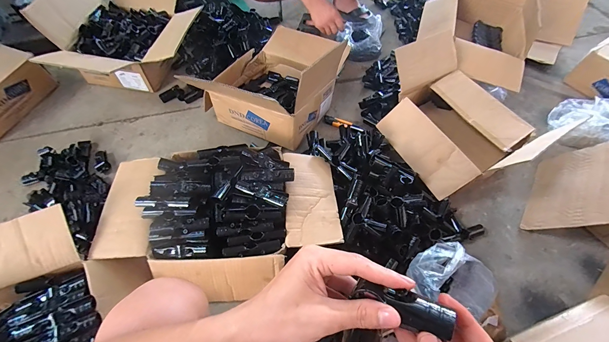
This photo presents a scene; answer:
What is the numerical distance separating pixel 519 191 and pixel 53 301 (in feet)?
4.128

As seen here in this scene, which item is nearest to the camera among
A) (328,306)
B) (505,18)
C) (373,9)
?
(328,306)

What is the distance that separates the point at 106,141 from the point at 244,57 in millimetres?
547

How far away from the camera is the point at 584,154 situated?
0.834 metres

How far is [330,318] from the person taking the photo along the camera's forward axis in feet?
0.724

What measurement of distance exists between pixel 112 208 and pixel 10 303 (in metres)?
0.290

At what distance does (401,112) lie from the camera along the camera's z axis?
85.4 cm

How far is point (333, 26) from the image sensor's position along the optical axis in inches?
40.75

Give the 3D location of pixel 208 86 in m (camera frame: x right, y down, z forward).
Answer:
(-0.265, -0.233, 0.765)

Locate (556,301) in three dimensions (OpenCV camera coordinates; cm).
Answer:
(65.0, 33.7, 71.5)

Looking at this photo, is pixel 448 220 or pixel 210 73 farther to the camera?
pixel 210 73

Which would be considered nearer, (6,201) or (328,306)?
(328,306)

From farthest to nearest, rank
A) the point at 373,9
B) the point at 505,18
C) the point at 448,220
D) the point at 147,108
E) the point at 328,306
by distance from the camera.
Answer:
1. the point at 373,9
2. the point at 505,18
3. the point at 147,108
4. the point at 448,220
5. the point at 328,306

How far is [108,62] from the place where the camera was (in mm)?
940

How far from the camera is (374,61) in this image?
119.1 cm

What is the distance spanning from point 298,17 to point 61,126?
107.1 centimetres

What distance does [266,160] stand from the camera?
0.731 metres

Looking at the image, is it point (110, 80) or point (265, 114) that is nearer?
point (265, 114)

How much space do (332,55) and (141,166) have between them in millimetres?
603

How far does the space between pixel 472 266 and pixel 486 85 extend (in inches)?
27.62

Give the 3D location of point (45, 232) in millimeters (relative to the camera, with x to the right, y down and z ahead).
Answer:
(-557, 132, 598)

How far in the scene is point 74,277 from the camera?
0.608m

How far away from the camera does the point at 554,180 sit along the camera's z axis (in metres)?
0.859
